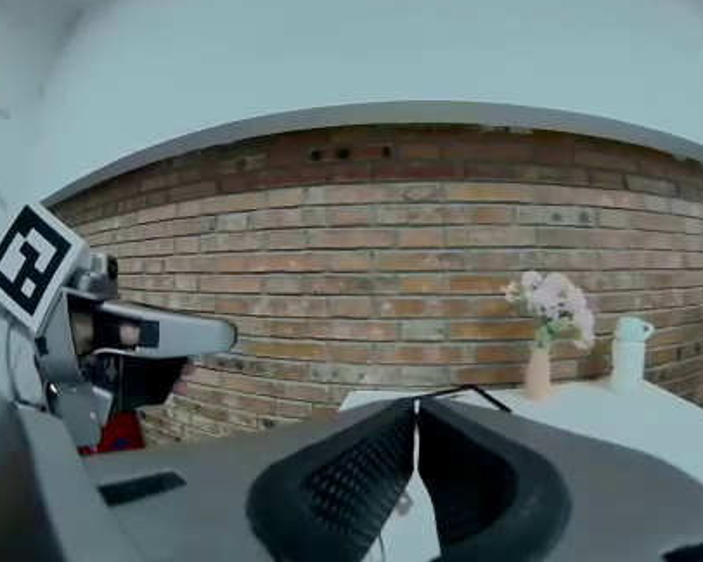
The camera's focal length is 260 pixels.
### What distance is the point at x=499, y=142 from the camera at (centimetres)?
54.3 cm from the camera.

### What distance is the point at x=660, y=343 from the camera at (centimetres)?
41.9 cm from the camera.

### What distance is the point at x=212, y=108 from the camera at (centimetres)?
60.2 cm from the camera.

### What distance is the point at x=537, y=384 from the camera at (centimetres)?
46.9 cm from the camera.

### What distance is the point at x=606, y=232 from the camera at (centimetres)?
46.9 cm from the camera.

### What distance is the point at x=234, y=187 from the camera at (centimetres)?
74.7 cm from the camera.

